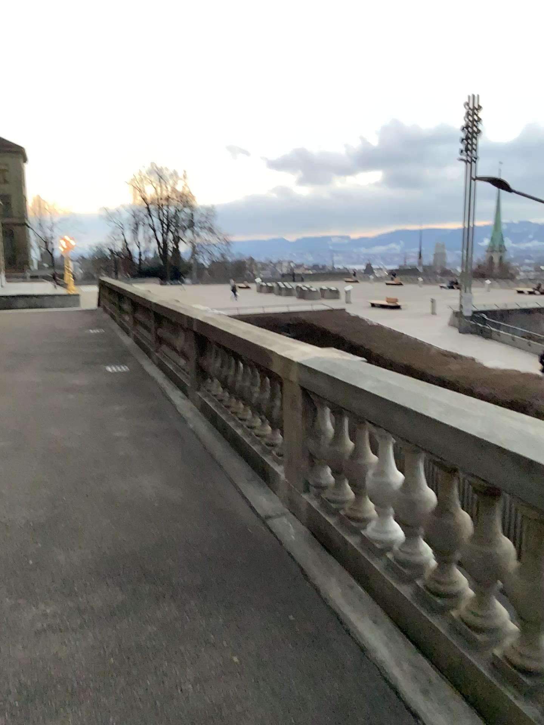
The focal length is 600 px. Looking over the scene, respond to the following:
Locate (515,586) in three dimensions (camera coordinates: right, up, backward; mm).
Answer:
(874, -828, -2154)

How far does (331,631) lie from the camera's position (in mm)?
2793

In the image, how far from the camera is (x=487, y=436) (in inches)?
84.6

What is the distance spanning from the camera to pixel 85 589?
313cm

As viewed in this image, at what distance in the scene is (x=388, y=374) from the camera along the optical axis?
318 centimetres

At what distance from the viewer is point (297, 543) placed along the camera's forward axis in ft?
11.9

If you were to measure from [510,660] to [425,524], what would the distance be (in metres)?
0.67

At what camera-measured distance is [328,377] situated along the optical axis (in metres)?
3.35

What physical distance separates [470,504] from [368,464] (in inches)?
31.9

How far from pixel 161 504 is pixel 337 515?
4.47 feet

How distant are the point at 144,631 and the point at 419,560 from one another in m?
1.30

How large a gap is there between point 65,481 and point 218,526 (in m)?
1.48

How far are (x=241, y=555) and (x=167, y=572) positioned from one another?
17.4 inches

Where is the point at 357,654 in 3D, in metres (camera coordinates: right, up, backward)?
(0.38, -1.31, -2.63)

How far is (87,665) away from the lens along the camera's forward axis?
2.53 m

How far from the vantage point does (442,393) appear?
276cm

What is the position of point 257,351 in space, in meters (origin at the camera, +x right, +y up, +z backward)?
(-0.10, 0.03, -4.51)

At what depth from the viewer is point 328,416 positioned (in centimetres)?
368
